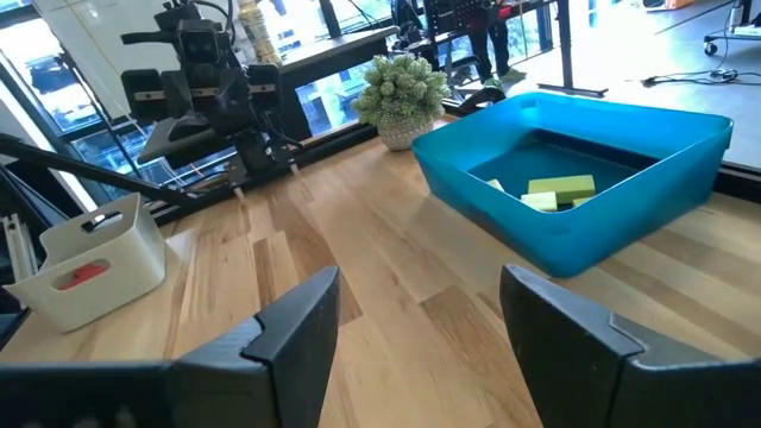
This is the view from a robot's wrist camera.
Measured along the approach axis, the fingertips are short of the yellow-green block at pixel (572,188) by 262mm.
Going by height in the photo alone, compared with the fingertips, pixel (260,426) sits lower.
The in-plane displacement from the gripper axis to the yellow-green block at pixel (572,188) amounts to 167mm to the right and 51mm down.
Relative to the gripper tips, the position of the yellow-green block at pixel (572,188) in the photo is higher.
